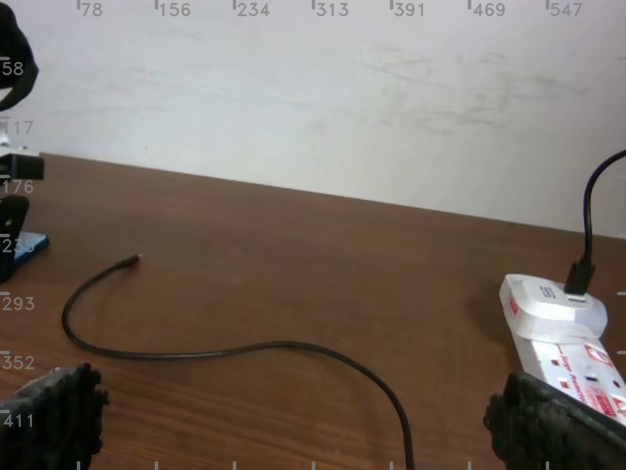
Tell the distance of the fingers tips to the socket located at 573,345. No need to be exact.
0.33 m

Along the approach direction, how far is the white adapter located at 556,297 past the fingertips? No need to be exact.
0.22 m

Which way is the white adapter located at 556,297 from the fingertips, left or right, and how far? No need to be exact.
right 0.20 m

